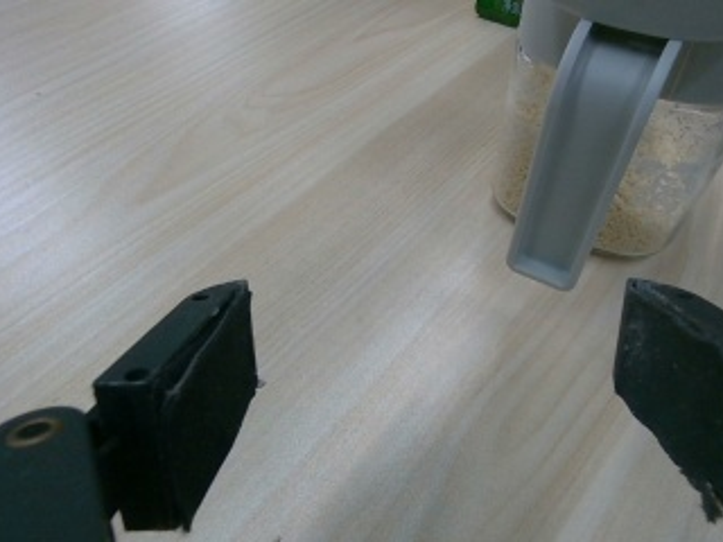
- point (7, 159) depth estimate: 0.241 m
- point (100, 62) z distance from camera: 0.291 m
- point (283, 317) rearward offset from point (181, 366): 0.103 m
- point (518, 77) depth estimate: 0.155 m
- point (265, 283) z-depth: 0.185 m
